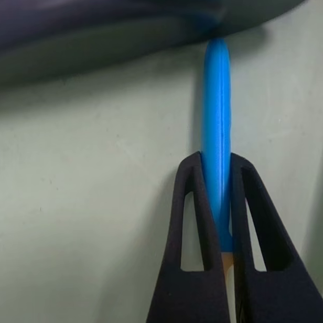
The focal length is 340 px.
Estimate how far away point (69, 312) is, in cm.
13.8
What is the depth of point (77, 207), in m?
0.14
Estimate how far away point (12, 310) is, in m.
0.14
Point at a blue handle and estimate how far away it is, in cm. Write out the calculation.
Pixel: (216, 109)
Edge pixels: (202, 157), (230, 156)
Size in pixels = sqrt((230 - 202)^2 + (157 - 156)^2) = 28 px
Physical size: about 1.0 cm
Depth = focal length * physical size / size in pixels = 340 * 1.0 / 28 = 12.1 cm
